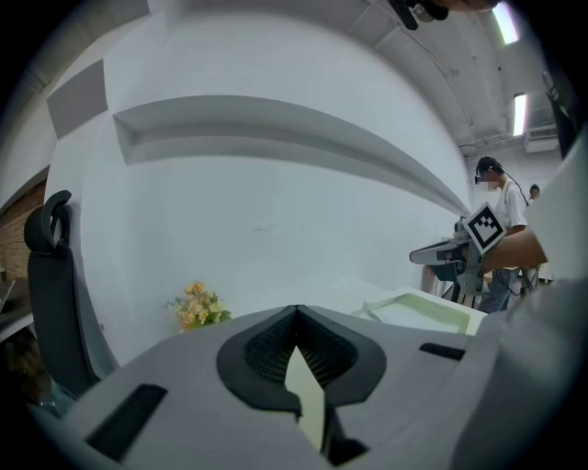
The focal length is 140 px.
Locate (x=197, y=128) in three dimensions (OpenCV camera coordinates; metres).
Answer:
(-0.383, -0.428, 0.401)

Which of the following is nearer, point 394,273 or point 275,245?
point 275,245

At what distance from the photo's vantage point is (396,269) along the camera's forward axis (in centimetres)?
81.6

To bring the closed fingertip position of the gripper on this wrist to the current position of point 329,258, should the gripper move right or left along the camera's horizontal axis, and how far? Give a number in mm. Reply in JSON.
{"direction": "right", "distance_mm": 152}

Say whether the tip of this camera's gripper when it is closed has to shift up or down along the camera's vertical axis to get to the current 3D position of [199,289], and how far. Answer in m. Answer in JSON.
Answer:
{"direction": "down", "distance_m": 0.120}

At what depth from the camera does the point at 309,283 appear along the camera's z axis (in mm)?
593

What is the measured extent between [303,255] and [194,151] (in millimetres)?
602

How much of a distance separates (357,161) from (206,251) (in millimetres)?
824

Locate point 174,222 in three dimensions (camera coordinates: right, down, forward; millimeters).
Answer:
(-430, -46, 404)

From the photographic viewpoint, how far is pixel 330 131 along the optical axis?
51.1 cm

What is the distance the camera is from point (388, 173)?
2.427 feet

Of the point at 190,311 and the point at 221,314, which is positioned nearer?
the point at 190,311

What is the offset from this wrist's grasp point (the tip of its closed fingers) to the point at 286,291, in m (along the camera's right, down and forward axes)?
(-0.043, 0.183, 0.448)

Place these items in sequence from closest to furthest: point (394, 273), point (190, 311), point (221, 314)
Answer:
point (190, 311)
point (221, 314)
point (394, 273)

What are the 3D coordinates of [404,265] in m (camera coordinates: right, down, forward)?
(0.813, 0.224, 0.854)

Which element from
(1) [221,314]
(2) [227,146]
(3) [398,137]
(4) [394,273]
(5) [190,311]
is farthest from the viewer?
(4) [394,273]

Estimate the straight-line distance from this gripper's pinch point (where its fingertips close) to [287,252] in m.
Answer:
0.443

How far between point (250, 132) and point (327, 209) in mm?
463

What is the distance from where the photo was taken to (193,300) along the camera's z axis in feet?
1.143

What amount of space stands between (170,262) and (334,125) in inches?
32.55

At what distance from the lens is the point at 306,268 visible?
0.584 metres

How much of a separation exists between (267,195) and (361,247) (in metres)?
0.531

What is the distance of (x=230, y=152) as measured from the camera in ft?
1.493

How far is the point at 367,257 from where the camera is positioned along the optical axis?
27.69 inches

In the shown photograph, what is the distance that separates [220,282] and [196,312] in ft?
0.545

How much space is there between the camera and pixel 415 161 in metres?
0.631
